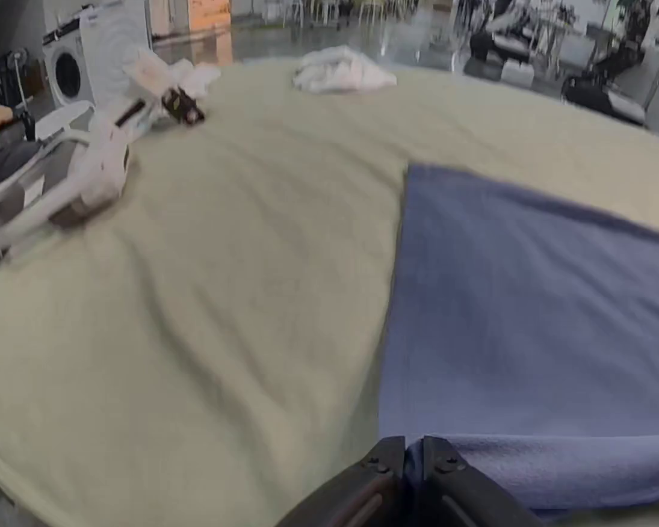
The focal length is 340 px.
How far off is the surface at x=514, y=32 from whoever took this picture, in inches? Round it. 116
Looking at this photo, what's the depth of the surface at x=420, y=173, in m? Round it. 0.42
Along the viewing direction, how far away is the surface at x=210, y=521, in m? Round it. 0.17
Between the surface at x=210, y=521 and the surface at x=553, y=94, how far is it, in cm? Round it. 365
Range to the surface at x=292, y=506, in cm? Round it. 17
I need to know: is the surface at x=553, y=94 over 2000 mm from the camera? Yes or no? yes
